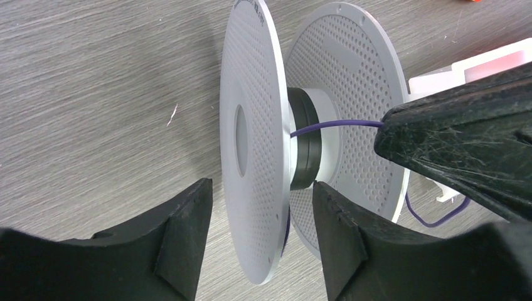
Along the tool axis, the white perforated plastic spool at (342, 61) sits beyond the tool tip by 8.1 cm.
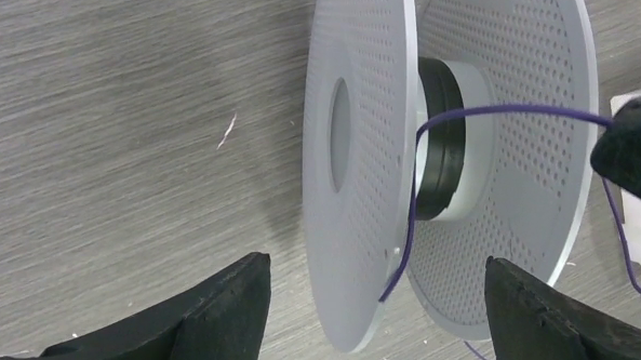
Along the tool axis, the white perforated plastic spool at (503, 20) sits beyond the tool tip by 11.1 cm.
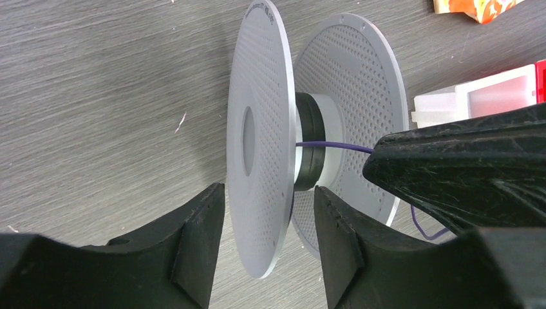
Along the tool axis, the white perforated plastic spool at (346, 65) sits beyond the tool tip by 8.4 cm.
